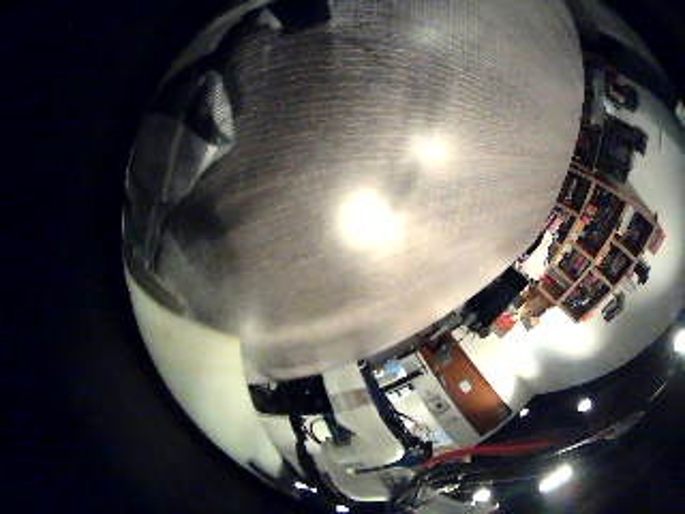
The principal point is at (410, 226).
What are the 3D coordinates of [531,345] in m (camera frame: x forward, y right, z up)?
(2.074, 2.268, -2.239)

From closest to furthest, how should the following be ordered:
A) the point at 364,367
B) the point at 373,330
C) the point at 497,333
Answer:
the point at 373,330 < the point at 364,367 < the point at 497,333

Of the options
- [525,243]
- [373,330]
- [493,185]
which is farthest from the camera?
[525,243]

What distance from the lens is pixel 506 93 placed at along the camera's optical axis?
8.5 cm

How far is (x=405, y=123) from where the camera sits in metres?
0.072

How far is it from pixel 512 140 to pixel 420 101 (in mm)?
96

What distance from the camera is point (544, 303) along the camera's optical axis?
165.8cm

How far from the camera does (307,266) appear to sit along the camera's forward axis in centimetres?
8.8

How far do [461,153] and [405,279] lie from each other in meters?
0.114

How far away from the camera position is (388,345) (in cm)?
23.6

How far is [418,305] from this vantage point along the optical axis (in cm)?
18.9

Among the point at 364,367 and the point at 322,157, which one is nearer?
the point at 322,157

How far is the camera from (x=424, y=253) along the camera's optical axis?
5.35 inches

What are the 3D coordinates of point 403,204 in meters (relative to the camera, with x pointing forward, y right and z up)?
(0.098, -0.005, 0.013)

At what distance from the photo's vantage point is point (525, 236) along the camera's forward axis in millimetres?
270

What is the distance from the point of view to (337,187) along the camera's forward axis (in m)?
0.074

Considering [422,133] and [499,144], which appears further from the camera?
[499,144]

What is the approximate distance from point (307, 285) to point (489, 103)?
6.94 inches

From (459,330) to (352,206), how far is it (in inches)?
183.83

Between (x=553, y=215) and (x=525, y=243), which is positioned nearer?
(x=525, y=243)

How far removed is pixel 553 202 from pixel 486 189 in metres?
0.288

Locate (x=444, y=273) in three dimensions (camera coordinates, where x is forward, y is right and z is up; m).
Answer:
(0.173, 0.037, -0.052)

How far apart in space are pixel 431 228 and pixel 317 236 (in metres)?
0.079
